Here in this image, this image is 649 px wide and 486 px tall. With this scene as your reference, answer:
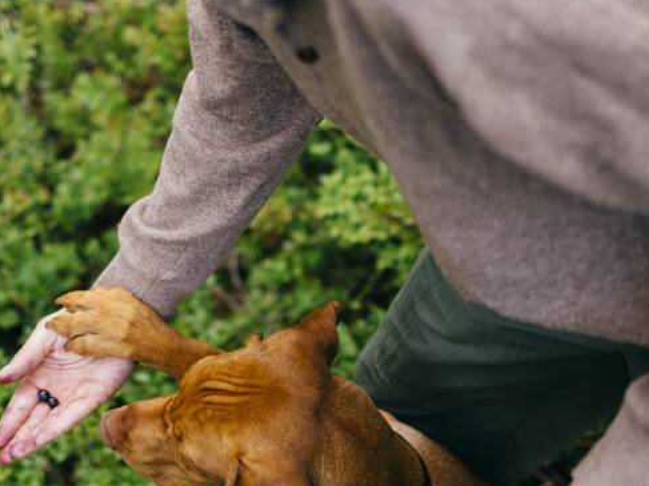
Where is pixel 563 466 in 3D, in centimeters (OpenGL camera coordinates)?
(82, -78, -325)

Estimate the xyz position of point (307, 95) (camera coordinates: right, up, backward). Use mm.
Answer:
(-28, 234, -1447)

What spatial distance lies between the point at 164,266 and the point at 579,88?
1.23 metres

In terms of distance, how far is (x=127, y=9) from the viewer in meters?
3.69

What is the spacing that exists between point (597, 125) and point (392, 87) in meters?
0.26

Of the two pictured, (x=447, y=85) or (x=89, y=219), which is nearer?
(x=447, y=85)

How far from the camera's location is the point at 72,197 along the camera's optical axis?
328 centimetres

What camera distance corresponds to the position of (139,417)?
2313mm

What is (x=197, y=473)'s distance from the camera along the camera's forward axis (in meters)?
2.20

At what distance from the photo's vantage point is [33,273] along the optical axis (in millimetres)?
3093

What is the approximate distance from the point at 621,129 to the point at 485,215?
249mm

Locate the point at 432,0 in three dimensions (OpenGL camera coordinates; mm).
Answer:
(122, 279, -1064)

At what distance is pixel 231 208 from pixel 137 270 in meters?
0.32

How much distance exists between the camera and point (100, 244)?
3376mm

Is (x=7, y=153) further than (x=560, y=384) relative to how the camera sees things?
Yes

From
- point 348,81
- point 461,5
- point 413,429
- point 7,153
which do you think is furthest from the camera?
point 7,153

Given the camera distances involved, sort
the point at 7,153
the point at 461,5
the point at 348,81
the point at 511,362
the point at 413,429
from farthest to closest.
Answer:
1. the point at 7,153
2. the point at 413,429
3. the point at 511,362
4. the point at 348,81
5. the point at 461,5

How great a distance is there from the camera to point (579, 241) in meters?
1.37

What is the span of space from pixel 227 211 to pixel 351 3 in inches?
35.9

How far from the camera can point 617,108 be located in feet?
3.64

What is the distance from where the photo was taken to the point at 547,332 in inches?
70.6

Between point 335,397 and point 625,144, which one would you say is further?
point 335,397

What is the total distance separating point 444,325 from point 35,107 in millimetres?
2284
